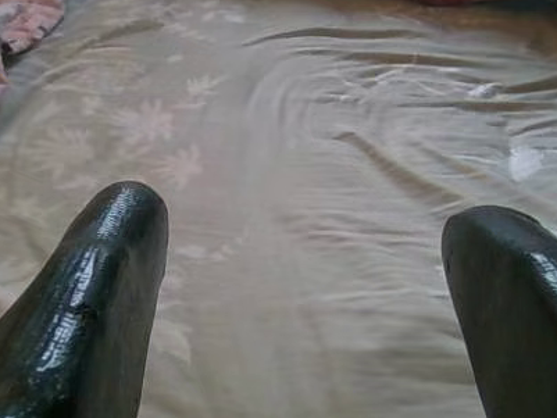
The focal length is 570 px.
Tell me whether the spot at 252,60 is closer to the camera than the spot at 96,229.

no

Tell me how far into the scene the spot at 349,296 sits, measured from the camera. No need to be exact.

about 43cm

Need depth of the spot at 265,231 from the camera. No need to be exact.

about 49cm

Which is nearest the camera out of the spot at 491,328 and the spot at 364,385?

the spot at 491,328

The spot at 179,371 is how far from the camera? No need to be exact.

about 38cm

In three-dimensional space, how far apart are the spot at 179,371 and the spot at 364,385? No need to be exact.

about 12cm

